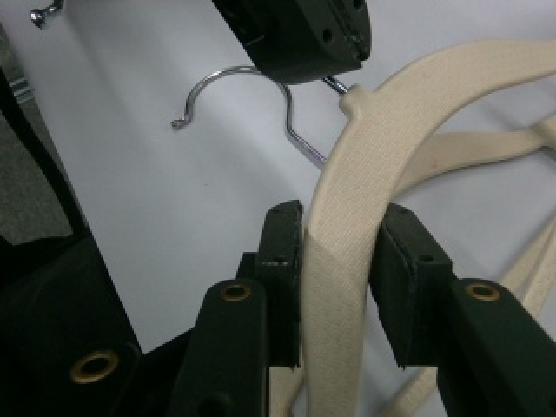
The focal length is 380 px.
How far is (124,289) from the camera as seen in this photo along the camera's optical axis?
13.6 centimetres

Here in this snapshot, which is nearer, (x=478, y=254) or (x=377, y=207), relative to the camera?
(x=377, y=207)

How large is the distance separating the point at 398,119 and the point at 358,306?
0.044m

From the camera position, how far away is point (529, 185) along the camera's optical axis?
0.466 feet

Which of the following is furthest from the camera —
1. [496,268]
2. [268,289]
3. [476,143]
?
[476,143]

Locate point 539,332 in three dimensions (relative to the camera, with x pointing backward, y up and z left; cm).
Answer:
(-5.4, -1.9, -4.0)

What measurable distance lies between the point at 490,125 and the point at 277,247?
0.127 metres

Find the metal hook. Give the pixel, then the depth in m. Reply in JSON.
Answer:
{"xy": [238, 70], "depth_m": 0.180}

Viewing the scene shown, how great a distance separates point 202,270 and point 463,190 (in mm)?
104

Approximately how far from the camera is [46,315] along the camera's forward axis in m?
0.240

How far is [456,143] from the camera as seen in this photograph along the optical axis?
0.149 meters

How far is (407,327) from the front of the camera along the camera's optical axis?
0.232 ft

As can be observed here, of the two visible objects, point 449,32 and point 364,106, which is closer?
point 364,106

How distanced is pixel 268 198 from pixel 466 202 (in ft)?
0.253

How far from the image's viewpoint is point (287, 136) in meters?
0.161

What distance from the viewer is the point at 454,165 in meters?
0.146

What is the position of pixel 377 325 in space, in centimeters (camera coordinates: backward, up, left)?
(-11.7, -3.7, -3.2)

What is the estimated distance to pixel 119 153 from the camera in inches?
6.46
